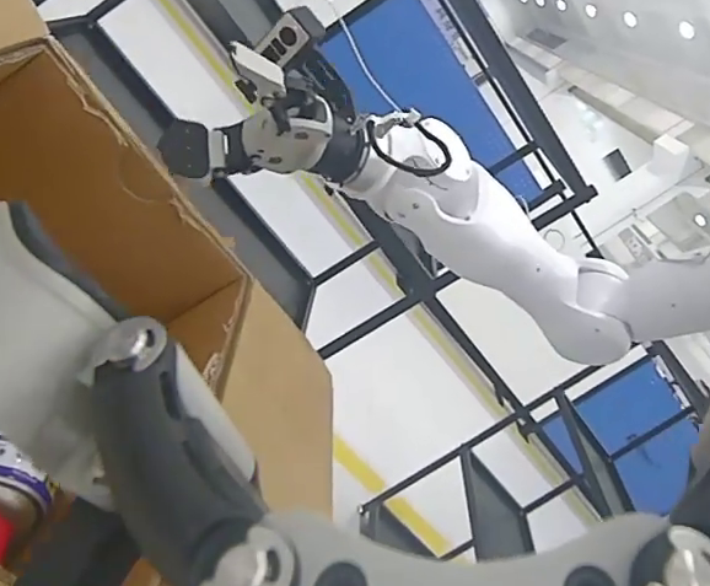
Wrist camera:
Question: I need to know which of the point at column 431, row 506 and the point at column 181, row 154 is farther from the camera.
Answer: the point at column 431, row 506

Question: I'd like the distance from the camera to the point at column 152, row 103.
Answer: about 1.32 metres

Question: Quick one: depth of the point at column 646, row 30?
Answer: about 5.58 metres

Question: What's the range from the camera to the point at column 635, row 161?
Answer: about 5.77 metres

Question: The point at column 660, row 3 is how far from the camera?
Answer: about 5.23 metres

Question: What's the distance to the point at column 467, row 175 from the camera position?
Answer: about 0.54 metres

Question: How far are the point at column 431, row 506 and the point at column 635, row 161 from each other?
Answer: about 4.83 metres

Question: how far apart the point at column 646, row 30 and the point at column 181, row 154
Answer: about 6.60 metres

